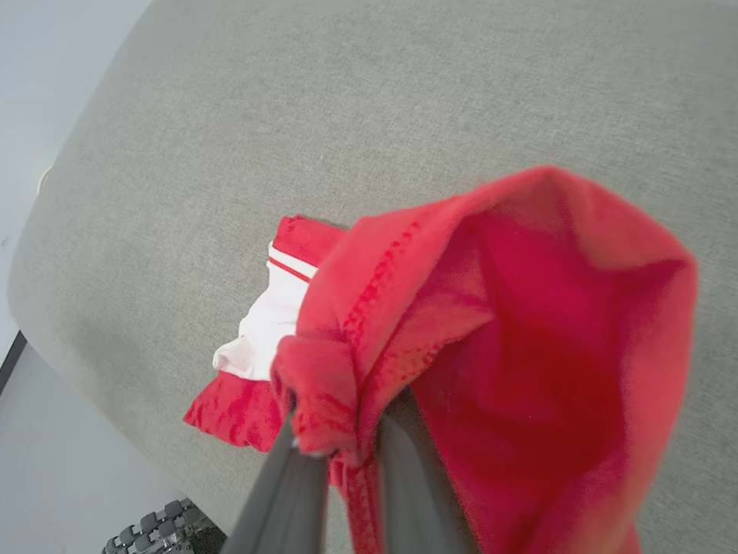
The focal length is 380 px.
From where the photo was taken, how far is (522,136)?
0.827 ft

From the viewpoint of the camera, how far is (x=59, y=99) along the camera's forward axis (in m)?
0.866

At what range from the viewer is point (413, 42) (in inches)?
12.17

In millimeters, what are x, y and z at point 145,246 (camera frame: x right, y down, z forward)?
(-209, -28, 344)

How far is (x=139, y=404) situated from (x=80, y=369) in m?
0.093

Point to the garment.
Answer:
(522,325)

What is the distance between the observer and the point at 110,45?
898mm

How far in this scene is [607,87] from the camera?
0.248 meters

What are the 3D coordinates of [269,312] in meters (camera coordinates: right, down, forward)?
(-0.068, 0.025, 0.259)

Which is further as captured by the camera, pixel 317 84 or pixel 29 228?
pixel 29 228

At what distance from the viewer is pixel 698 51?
0.242 metres

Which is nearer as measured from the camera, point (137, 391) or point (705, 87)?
point (705, 87)

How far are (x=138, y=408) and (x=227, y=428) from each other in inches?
5.42

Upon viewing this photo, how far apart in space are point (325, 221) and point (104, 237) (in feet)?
0.842

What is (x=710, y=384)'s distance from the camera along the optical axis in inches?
7.44

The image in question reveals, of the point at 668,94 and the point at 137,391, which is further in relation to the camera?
the point at 137,391

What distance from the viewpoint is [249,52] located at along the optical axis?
371 mm

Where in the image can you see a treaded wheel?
(166, 530)

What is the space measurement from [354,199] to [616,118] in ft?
0.566
